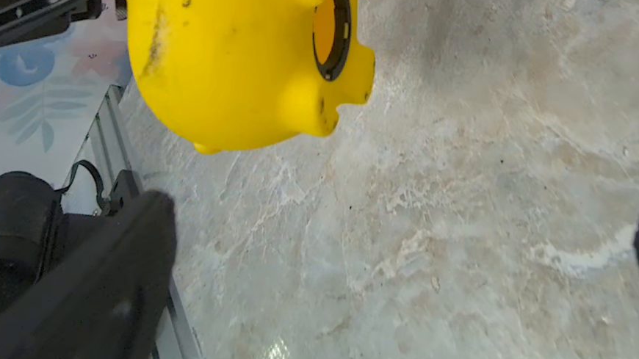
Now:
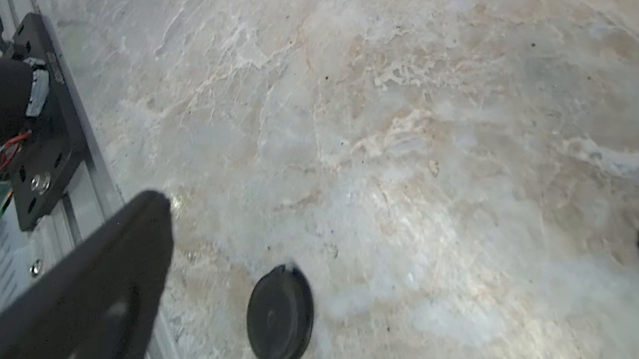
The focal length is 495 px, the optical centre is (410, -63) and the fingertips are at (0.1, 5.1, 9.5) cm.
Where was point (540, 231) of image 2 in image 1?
[519, 337]
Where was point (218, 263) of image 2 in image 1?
out of view
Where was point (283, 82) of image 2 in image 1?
[318, 215]
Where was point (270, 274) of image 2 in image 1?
out of view
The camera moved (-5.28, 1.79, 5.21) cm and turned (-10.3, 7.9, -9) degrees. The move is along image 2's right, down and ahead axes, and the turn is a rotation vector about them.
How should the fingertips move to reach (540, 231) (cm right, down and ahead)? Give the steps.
Match in image 1: (519, 337)
Lens distortion: small
Corrected for the turn = (519, 337) rotated by (10.3, -7.9, 9) degrees = (392, 209)
Shift in x = 392 - 540 = -148 px
Pixels from centre = 392 - 410 = -18 px
Depth = (focal length · move right - pixels from centre · move ahead) / shift = (495 · (-5.28) - (-18) · 5.21) / (-148) = (-2613.6 - (-93.78)) / (-148) = -2519.82 / (-148) = 17.0 cm
Right of the camera ≈ 4.5 cm
Down from the camera ≈ 9.4 cm
Offset = (right, down, depth) - fingertips = (4.5, 9.4, 17.0) - (0.1, 5.1, 9.5) = (4.4, 4.3, 7.5) cm
Would closing now pinch that exact spot? no
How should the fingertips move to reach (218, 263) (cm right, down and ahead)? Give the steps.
Match in image 1: out of view, so can't triangulate
Depth ≈ 25.1 cm
Right of the camera ≈ -9.7 cm
Down from the camera ≈ 15.4 cm
Offset = (right, down, depth) - fingertips = (-9.7, 15.4, 25.1) - (0.1, 5.1, 9.5) = (-9.8, 10.3, 15.6) cm
Would closing now pinch that exact spot? no
